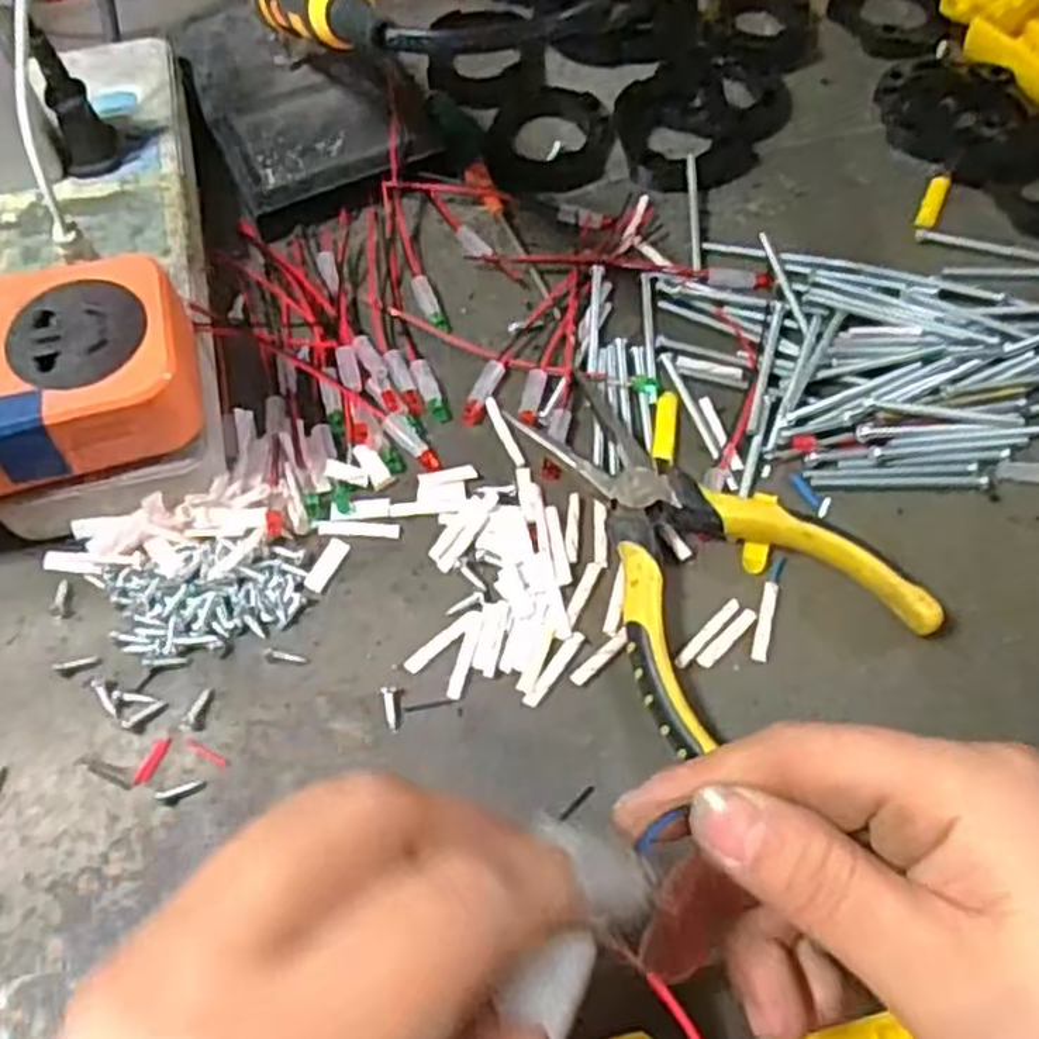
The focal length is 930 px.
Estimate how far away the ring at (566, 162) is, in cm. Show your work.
Opposite edges: (484, 139), (615, 139)
Real span ≈ 5.9 cm
Span in the image = 615 - 484 = 131 px
Depth = focal length * real span / span in the image = 930 * 5.9 / 131 = 41.9 cm
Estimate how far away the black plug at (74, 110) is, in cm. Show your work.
Opposite edges: (34, 21), (76, 177)
Real span ≈ 6.1 cm
Span in the image = sqrt((76 - 34)^2 + (177 - 21)^2) = 162 px
Depth = focal length * real span / span in the image = 930 * 6.1 / 162 = 35.0 cm
